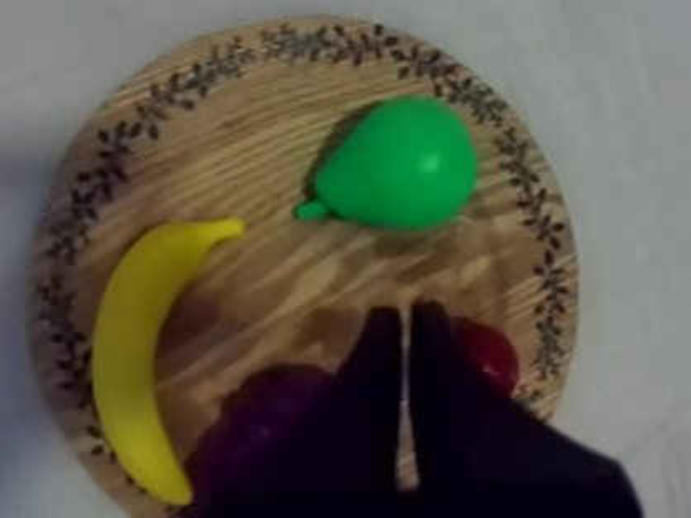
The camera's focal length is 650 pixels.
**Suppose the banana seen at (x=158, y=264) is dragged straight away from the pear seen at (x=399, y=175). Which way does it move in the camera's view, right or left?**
left

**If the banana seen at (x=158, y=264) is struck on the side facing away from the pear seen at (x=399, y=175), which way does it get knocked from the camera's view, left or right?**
right

